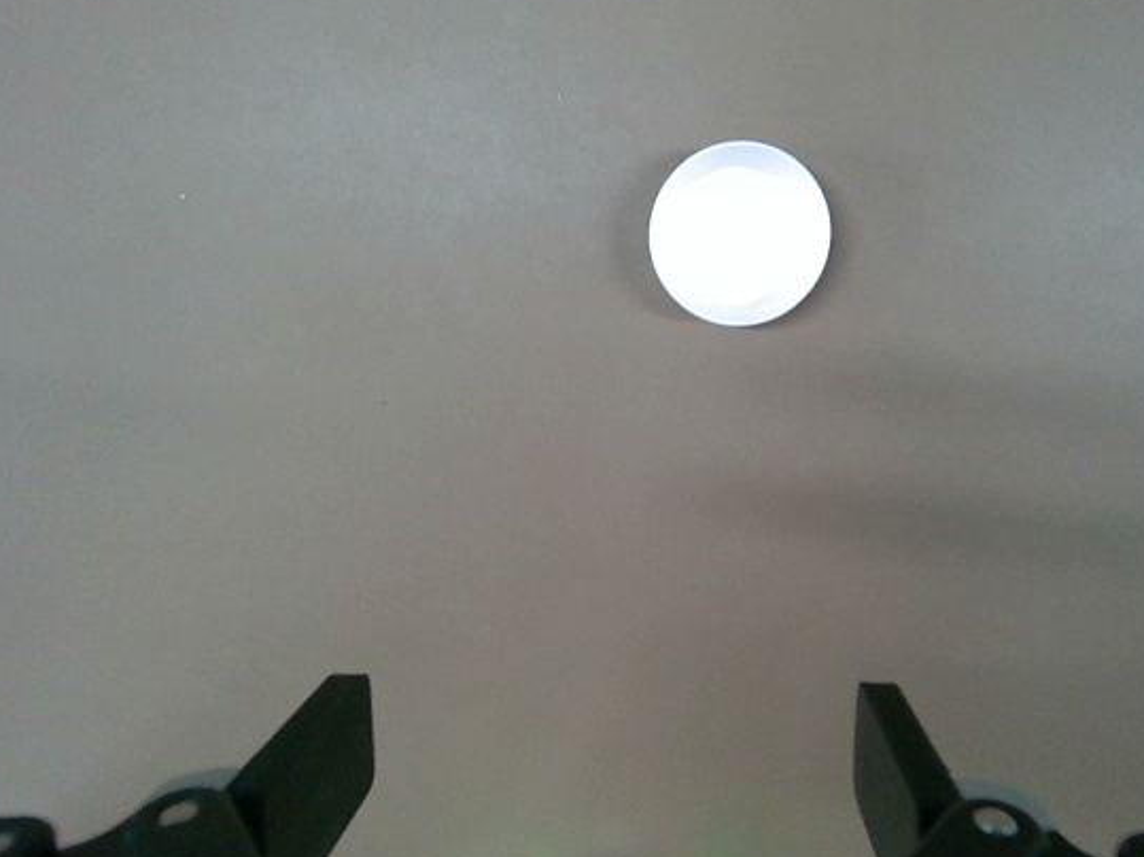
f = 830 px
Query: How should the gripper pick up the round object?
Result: Centre the open fingers over it, then close gently on opposite sides of its rim.
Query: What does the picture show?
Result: A round, bright white object sits on a plain grey-brown surface, with two dark gripper fingers at the bottom edge.
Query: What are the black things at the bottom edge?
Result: The gripper's fingers
Query: Would you say the object near 737,232 is wider than 7 centimetres?
Result: yes
